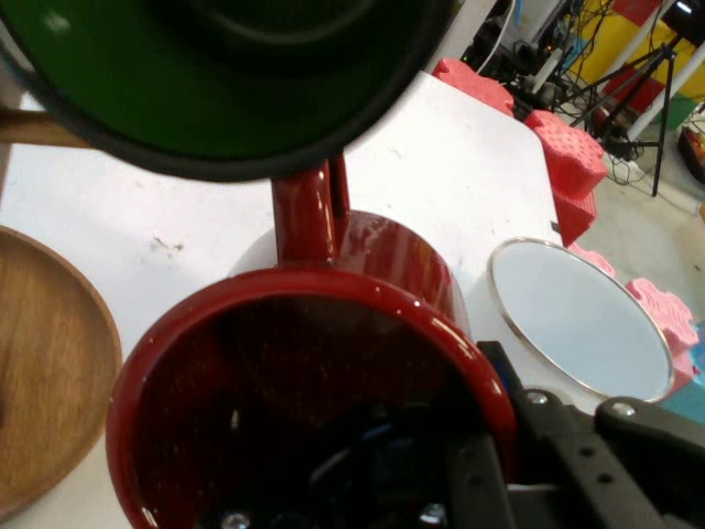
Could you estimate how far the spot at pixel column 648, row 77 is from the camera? Roughly 2456 millimetres.
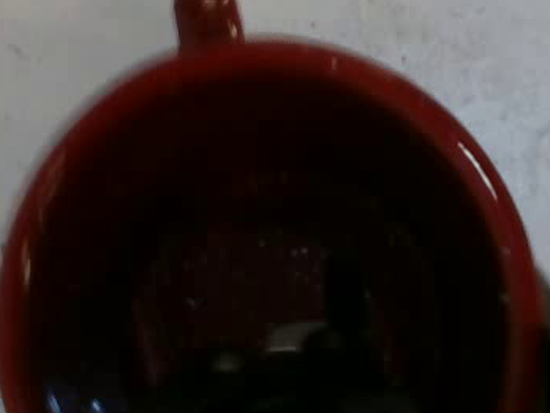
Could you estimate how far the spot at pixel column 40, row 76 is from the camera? Roughly 274 millimetres.
